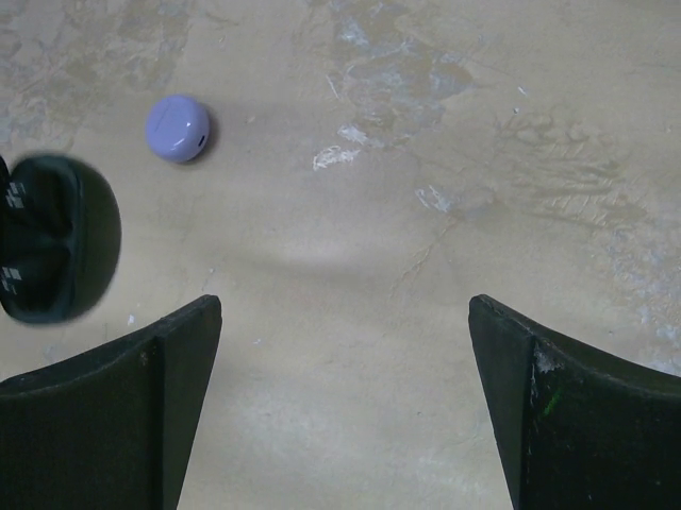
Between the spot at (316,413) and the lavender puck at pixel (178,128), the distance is 22 cm.
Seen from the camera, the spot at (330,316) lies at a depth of 27 cm.
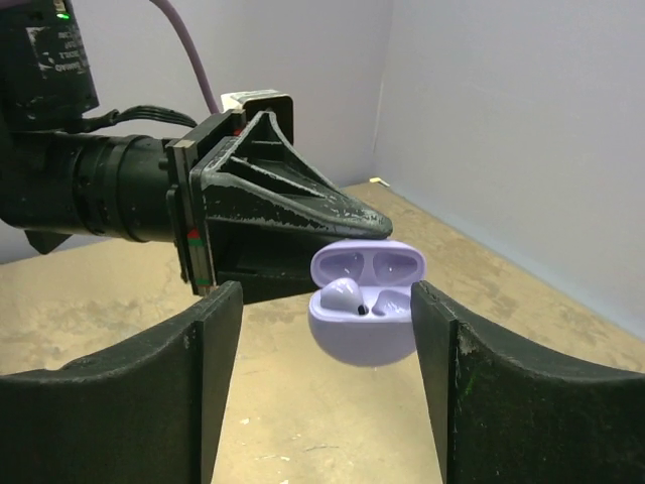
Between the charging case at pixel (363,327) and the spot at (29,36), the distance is 19 cm.
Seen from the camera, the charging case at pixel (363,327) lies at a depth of 15 cm.
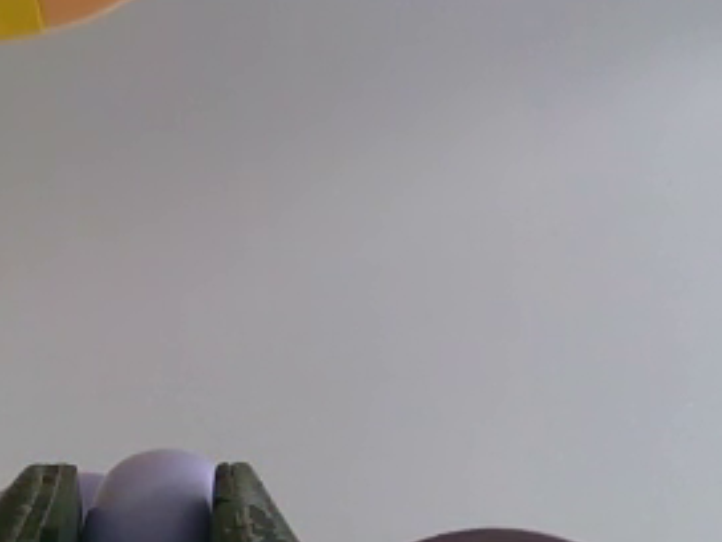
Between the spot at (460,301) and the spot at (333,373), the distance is 11 cm.
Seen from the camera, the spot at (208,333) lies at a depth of 75 cm.
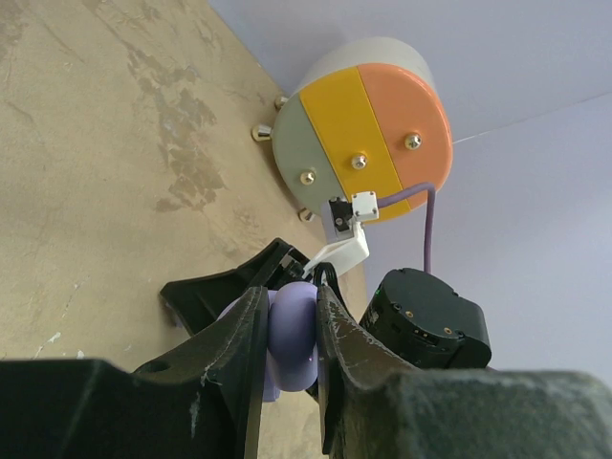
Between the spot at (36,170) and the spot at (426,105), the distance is 40 cm.
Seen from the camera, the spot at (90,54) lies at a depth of 32 cm.
